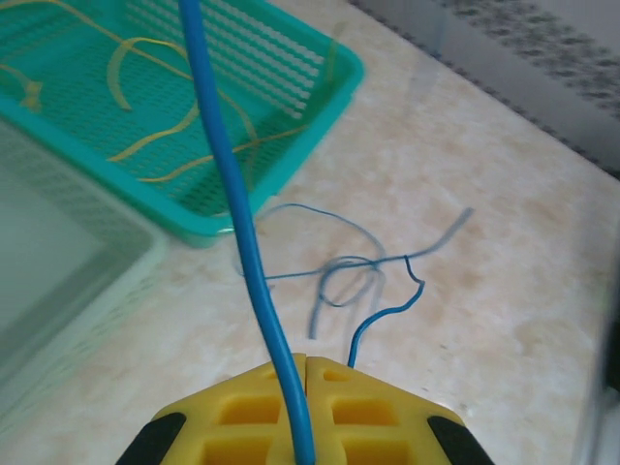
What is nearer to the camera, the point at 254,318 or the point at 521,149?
the point at 254,318

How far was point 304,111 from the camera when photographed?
1.415 feet

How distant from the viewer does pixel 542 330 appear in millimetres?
396

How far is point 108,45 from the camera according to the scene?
0.442 m

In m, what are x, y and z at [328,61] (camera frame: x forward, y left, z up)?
(0.385, -0.026, 0.177)

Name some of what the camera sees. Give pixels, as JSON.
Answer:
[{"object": "blue cable", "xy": [254, 271]}]

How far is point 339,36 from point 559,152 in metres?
0.375

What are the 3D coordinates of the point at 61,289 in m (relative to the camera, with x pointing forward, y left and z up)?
(0.301, 0.193, -0.043)

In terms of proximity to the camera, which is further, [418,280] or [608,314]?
[608,314]

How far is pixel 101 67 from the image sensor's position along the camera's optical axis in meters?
0.424

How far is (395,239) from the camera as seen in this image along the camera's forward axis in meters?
0.410

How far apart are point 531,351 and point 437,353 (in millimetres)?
108

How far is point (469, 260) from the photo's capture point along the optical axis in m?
0.420

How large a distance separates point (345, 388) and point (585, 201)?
594 mm

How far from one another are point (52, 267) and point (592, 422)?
0.502 meters

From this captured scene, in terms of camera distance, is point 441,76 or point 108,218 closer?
point 108,218

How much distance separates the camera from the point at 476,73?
0.661 m

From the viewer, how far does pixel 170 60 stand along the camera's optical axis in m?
0.451
